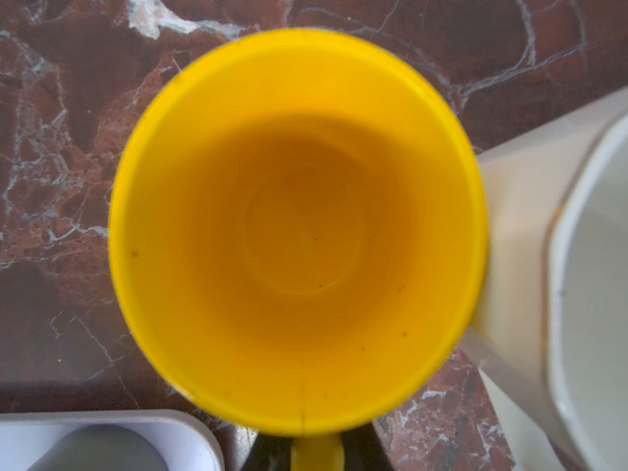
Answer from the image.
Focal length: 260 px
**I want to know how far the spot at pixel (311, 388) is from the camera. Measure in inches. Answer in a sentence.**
The camera is separated from the spot at pixel (311, 388) by 2.7 inches.

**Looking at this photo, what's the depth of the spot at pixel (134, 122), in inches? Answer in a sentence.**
The depth of the spot at pixel (134, 122) is 6.0 inches.

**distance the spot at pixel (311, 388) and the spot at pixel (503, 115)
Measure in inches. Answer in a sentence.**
The estimated distance from the spot at pixel (503, 115) to the spot at pixel (311, 388) is 6.8 inches.

